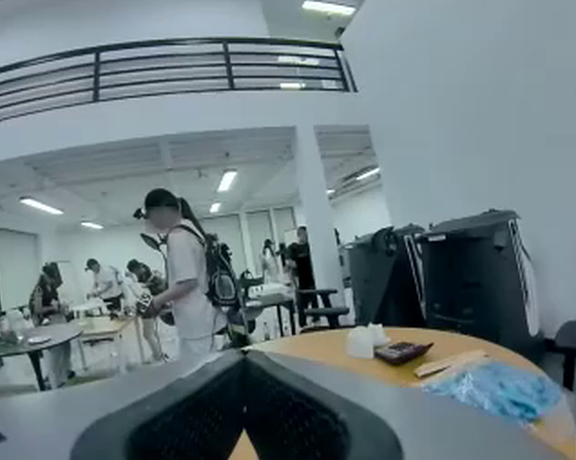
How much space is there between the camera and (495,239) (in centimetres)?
131.7

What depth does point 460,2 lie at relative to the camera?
1.592 m

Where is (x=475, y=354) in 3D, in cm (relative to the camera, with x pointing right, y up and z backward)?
(48.7, -32.1, -61.9)

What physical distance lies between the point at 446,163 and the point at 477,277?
1192 mm

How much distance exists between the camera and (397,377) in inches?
24.41

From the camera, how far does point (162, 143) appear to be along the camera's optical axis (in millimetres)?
2543

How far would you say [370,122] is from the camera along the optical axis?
9.683ft

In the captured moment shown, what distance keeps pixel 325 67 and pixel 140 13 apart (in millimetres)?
2407

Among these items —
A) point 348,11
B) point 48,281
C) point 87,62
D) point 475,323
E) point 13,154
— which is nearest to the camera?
point 475,323

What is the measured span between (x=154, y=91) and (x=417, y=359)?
9.886 feet

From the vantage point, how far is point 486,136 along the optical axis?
178.5 centimetres

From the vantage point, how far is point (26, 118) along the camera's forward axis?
1776mm

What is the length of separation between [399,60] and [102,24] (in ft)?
10.960

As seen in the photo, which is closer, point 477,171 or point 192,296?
point 192,296

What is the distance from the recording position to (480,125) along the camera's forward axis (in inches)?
71.11

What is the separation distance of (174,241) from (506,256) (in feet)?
5.904

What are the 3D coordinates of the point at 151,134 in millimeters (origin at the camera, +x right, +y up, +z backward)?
(-1232, 863, -2204)

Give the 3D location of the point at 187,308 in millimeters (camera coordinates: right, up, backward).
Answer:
(-544, -440, -1415)

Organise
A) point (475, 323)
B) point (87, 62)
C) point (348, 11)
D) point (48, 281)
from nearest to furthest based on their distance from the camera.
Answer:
point (475, 323)
point (87, 62)
point (48, 281)
point (348, 11)

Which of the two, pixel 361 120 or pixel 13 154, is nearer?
pixel 13 154

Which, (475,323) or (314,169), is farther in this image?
(314,169)

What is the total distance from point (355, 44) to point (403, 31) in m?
0.785

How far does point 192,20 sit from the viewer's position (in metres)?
2.667
